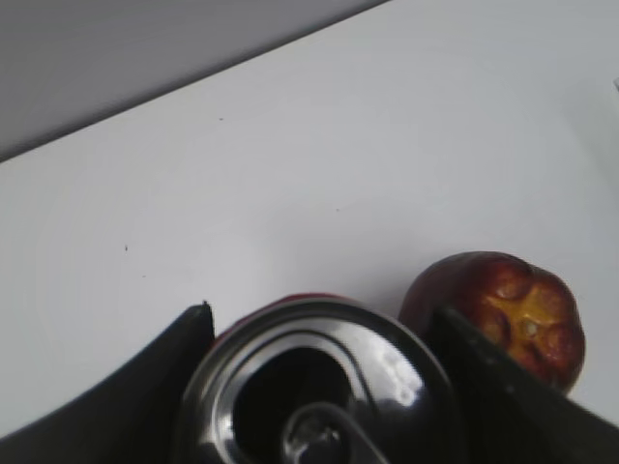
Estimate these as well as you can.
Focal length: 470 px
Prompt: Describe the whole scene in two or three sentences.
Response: A shiny, dark red, rounded object that looks like a fruit rests on a plain white surface. Black gripper parts and a glossy, silvery round piece fill the bottom of the view, partly hiding another red item. A grey area shows beyond the surface's edge at the upper left.

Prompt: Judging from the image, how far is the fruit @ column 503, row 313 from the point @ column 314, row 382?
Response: The Euclidean distance from the fruit @ column 503, row 313 to the point @ column 314, row 382 measures 9.9cm.

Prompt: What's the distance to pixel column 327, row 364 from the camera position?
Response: Seen from the camera, pixel column 327, row 364 lies at a depth of 10.2cm.

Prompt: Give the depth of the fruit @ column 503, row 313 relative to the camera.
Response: The estimated depth of the fruit @ column 503, row 313 from the camera is 17.2cm.

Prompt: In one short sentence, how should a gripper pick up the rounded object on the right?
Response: Grip it gently around its sides, since its smooth, rounded surface could slip or roll.

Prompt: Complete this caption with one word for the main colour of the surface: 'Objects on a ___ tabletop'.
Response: White

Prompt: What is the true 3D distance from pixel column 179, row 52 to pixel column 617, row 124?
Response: Between pixel column 179, row 52 and pixel column 617, row 124, the distance is 25.0cm.

